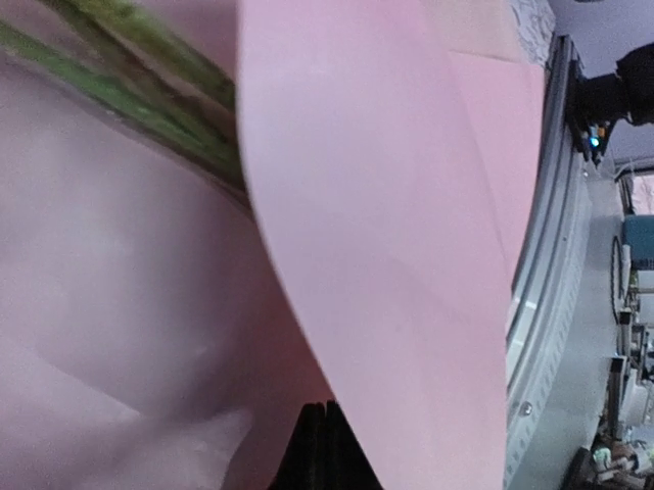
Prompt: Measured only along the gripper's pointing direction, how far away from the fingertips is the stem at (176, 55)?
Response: For the fingertips to be even with the stem at (176, 55), the arm must advance 0.033 meters.

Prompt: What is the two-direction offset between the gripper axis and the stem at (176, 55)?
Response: The horizontal and vertical correction to target the stem at (176, 55) is 0.041 meters to the left and 0.098 meters up.

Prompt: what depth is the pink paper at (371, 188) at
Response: The distance from the camera to the pink paper at (371, 188) is 0.123 meters.

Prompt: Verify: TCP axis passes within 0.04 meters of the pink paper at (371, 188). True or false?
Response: false

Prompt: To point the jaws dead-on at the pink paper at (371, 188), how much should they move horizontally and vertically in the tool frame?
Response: The sideways and vertical offset from the gripper's axis to the pink paper at (371, 188) is 0.016 meters to the right and 0.051 meters up.

